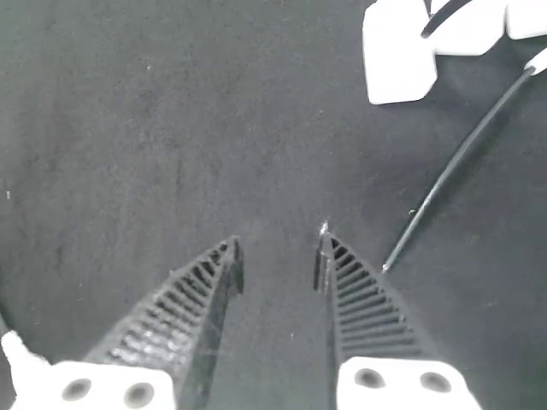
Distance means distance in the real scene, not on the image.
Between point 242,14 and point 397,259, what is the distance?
0.167m

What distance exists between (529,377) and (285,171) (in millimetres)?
159

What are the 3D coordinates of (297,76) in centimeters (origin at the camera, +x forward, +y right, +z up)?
(22.2, 1.6, 7.1)

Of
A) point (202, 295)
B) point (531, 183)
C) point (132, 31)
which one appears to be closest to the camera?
point (202, 295)

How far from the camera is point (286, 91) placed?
0.222 m

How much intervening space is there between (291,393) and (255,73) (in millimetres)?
177

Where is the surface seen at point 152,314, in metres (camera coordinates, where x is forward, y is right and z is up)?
(0.095, -0.028, -0.028)

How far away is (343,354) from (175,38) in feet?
0.700

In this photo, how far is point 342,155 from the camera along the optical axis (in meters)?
0.214

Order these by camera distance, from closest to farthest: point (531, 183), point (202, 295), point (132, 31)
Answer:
1. point (202, 295)
2. point (531, 183)
3. point (132, 31)

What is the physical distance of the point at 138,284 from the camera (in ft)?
0.729

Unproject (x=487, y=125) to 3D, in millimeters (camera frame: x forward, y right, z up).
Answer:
(204, 114, 39)

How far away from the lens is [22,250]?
0.772ft

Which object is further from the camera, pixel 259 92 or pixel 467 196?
pixel 259 92

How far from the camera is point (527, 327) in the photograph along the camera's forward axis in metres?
0.191

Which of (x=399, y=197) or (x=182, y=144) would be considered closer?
(x=399, y=197)

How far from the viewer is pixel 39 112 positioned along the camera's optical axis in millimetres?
244

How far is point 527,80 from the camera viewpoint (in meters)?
0.203

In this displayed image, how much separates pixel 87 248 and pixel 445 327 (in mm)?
201

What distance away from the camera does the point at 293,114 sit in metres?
0.220

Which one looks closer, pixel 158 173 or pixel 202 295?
pixel 202 295

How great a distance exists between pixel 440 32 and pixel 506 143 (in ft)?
0.218

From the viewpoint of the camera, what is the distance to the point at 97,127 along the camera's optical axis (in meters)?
0.237
